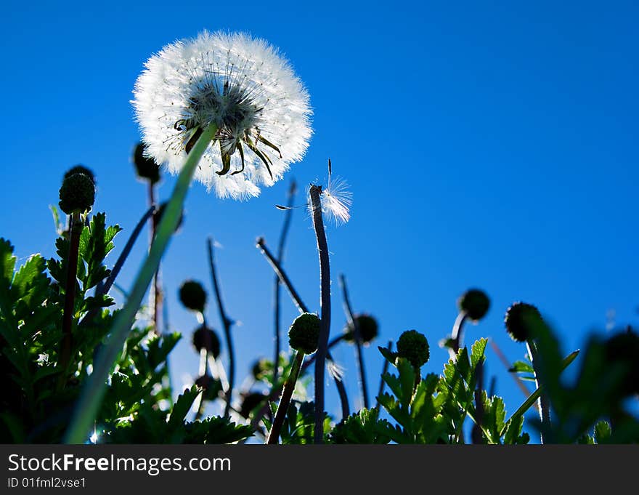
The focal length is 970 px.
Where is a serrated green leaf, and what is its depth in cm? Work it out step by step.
Location: (182, 407)
Opposite edges: (169, 429), (194, 385)
Span in pixels = √((194 − 169)² + (429 − 385)²) = 51 px
Physical span ≈ 1.4 cm
Distance = focal length × physical span ÷ span in pixels = 970 × 1.4 ÷ 51 = 26.6 cm
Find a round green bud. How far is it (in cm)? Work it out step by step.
Location: (305, 333)
Opposite edges: (301, 352), (308, 312)
Span in pixels = √((308 − 301)² + (352 − 312)²) = 41 px
Physical span ≈ 1.2 cm
Distance = focal length × physical span ÷ span in pixels = 970 × 1.2 ÷ 41 = 28.4 cm
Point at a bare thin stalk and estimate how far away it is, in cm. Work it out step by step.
Location: (134, 299)
Opposite edges: (71, 443), (210, 124)
Span in pixels = √((210 − 71)² + (443 − 124)²) = 348 px
Physical span ≈ 8.5 cm
Distance = focal length × physical span ÷ span in pixels = 970 × 8.5 ÷ 348 = 23.7 cm
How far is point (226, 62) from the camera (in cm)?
38.9
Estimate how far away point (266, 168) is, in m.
0.394
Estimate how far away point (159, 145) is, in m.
0.386
